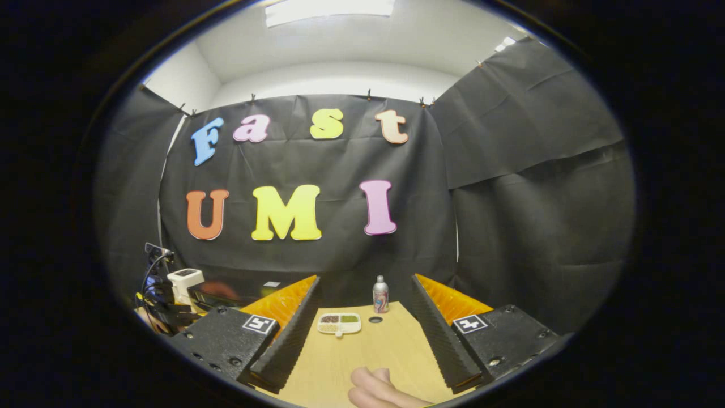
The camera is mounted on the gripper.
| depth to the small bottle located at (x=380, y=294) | 686 mm |
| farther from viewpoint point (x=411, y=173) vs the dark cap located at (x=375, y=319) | point (x=411, y=173) |
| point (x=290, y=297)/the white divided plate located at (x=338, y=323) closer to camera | point (x=290, y=297) |
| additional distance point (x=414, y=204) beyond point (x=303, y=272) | 197 mm |
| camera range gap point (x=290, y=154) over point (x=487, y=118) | 275 mm |
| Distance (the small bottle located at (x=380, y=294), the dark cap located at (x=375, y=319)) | 128 mm |
